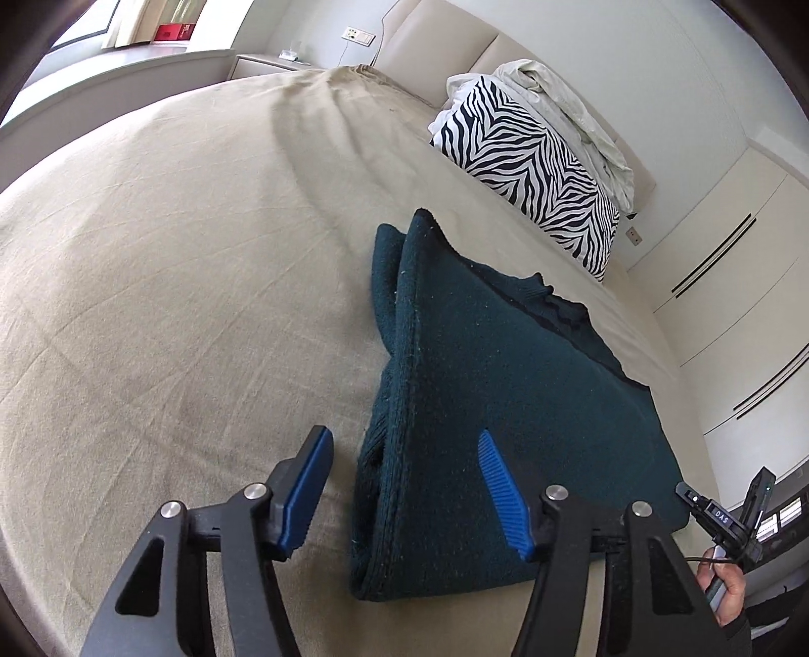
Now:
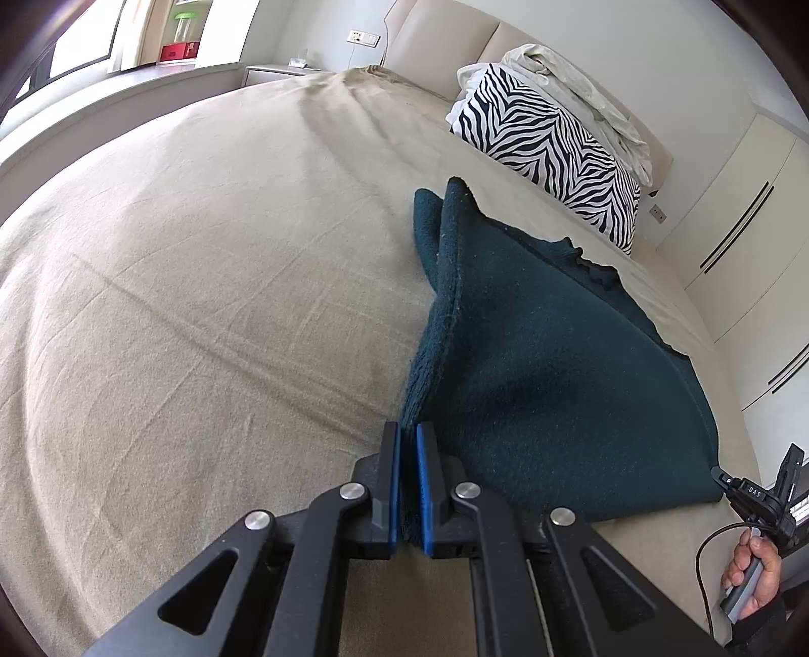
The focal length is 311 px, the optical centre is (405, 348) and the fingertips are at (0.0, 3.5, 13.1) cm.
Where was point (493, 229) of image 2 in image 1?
[459, 265]
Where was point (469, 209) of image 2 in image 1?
[434, 245]
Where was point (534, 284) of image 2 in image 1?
[495, 331]
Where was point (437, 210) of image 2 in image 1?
[398, 251]
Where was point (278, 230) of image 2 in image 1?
[221, 280]
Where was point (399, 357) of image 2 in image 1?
[344, 433]
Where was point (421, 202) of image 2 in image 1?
[382, 241]
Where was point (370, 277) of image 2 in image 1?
[316, 340]
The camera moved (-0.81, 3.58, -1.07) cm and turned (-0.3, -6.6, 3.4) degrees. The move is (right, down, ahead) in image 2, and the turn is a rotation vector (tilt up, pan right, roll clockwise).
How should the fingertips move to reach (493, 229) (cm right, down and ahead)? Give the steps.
Same point in image 1: (459, 265)
Lens distortion: too large to triangulate
Depth by eye ≈ 24.0 cm
Right of the camera ≈ 7.4 cm
Down from the camera ≈ -10.1 cm
Offset = (right, down, depth) - fingertips = (7.4, -10.1, 24.0) - (0.0, 3.5, 13.1) = (7.4, -13.6, 10.9) cm
Is that point where the fingertips would close? no
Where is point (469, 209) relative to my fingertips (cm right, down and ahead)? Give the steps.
Same point in image 1: (434, 245)
Lens distortion: too large to triangulate
Depth by eye ≈ 23.0 cm
Right of the camera ≈ 5.2 cm
Down from the camera ≈ -11.3 cm
Offset = (right, down, depth) - fingertips = (5.2, -11.3, 23.0) - (0.0, 3.5, 13.1) = (5.2, -14.8, 9.9) cm
Is that point where the fingertips would close? no
